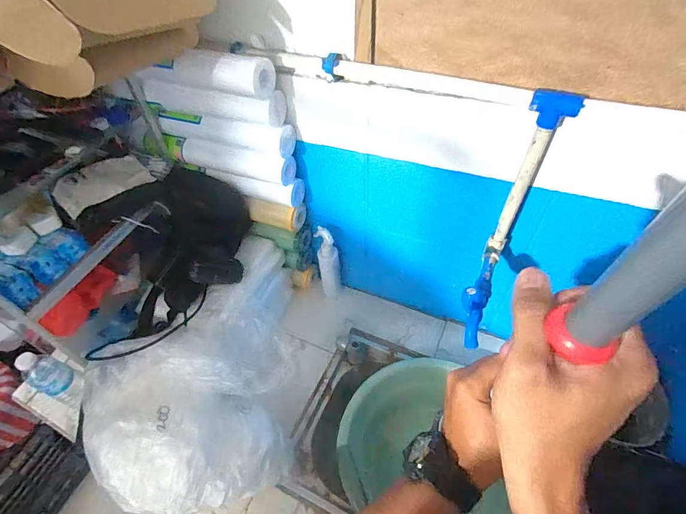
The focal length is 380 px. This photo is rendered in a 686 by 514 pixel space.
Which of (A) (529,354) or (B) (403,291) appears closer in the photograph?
(A) (529,354)

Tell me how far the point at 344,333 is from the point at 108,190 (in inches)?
23.03

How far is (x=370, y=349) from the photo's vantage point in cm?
93.1

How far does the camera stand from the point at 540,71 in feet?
1.643

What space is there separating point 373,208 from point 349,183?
0.078 meters

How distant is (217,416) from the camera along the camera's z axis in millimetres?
674

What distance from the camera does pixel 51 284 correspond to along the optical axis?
2.187ft

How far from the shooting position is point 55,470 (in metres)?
1.515

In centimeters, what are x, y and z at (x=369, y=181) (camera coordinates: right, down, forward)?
(5.1, -15.3, 77.3)

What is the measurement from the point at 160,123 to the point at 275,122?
279 mm

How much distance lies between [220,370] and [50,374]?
1.335 feet

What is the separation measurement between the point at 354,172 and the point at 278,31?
28.1cm

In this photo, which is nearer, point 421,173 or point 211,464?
point 211,464

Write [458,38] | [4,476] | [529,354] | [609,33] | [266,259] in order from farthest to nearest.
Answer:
1. [4,476]
2. [266,259]
3. [458,38]
4. [609,33]
5. [529,354]

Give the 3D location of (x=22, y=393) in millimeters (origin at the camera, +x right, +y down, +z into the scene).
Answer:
(-780, 332, 886)

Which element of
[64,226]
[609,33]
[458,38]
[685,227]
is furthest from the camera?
[64,226]

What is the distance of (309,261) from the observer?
98.3 centimetres

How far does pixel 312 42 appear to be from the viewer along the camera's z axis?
1.952 feet

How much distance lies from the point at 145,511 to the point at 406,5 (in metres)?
0.826

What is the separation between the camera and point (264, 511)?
708mm

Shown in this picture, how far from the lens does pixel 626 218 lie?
0.624m

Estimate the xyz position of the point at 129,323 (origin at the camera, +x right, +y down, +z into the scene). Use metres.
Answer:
(-0.514, 0.159, 0.885)
